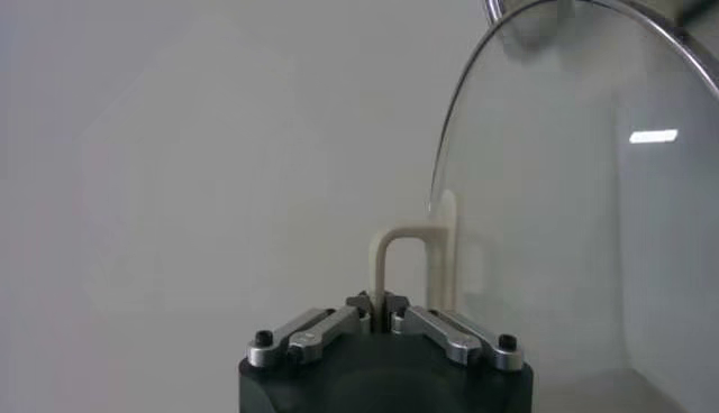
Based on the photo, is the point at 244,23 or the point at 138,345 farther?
the point at 138,345

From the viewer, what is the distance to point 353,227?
0.570 meters

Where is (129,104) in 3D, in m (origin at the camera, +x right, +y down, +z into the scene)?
(-0.364, -0.162, 0.576)

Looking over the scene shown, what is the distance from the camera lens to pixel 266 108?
0.559 metres

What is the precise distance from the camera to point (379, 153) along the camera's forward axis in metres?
0.550

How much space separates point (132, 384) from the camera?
0.645 m

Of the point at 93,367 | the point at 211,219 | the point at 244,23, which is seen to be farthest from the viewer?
the point at 93,367

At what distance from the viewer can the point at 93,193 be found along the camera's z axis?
600mm

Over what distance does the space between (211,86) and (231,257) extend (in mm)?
268

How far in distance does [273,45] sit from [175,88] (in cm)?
16.7

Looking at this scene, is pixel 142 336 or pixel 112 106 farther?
pixel 142 336

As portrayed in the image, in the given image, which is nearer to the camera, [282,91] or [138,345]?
[282,91]

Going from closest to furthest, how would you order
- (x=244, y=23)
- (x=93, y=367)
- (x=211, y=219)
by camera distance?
1. (x=244, y=23)
2. (x=211, y=219)
3. (x=93, y=367)

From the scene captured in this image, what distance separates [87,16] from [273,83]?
1.014 feet

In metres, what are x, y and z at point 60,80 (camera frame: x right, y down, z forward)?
(-0.476, -0.202, 0.578)

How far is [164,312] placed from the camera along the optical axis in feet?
2.030

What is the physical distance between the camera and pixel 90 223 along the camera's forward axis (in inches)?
23.95

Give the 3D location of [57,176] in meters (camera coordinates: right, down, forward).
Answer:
(-0.498, -0.051, 0.600)

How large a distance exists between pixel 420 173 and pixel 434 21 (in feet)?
0.697

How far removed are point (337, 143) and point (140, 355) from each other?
0.502m

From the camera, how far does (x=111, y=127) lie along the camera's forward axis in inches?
22.95

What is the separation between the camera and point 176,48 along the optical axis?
55.4cm

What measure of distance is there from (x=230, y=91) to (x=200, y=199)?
17.6 cm
